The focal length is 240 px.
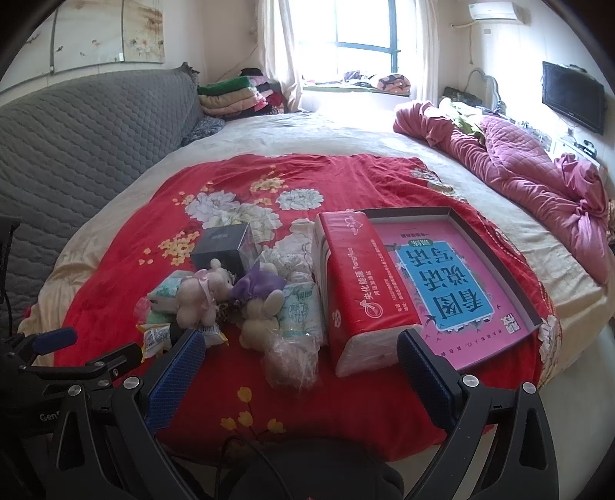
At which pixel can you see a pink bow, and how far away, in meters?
(203,278), 0.222 meters

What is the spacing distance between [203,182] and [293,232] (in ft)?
1.229

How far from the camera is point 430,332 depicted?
0.251 m

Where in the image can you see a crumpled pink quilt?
(530, 168)

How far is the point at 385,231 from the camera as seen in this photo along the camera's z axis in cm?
39.7

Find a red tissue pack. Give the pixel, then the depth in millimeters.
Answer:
(361, 284), 212 millimeters

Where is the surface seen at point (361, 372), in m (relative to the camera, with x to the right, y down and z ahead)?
(0.063, 0.117, 0.231)

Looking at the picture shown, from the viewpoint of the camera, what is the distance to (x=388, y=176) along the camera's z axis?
556 millimetres

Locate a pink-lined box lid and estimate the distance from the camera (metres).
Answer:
[449,277], 0.313 metres

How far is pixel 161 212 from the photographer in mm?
502

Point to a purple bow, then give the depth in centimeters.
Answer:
(259, 283), 26.1 centimeters

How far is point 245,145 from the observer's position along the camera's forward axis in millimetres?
911

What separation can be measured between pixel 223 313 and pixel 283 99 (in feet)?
8.550

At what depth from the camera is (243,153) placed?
821 mm

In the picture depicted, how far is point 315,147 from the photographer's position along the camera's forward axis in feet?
2.705

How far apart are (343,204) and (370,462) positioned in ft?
1.477

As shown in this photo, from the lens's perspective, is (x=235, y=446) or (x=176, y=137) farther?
(x=176, y=137)

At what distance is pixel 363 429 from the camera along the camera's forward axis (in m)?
0.194

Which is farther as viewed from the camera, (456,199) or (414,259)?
(456,199)

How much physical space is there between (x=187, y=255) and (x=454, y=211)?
0.519 m

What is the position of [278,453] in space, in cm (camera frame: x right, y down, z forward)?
(-2.3, 18.1, 17.1)

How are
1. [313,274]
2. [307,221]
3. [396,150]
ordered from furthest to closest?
[396,150] > [307,221] > [313,274]

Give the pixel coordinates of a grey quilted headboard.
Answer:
(84, 146)
